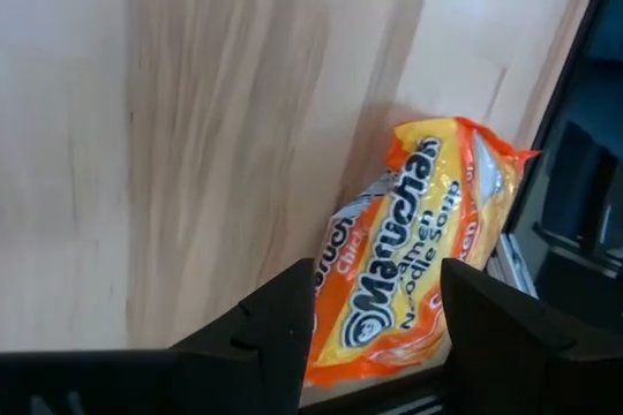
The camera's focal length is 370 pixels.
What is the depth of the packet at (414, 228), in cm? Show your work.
Real size ≈ 12.4 cm
Edges: (344, 380), (466, 118)
Size in the image = √((466 - 344)² + (380 - 118)²) = 289 px
Depth = focal length × real size / size in the image = 370 × 12.4 / 289 = 15.9 cm
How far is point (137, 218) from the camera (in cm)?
12.3
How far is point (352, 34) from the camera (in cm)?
14.2
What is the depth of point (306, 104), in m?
0.143
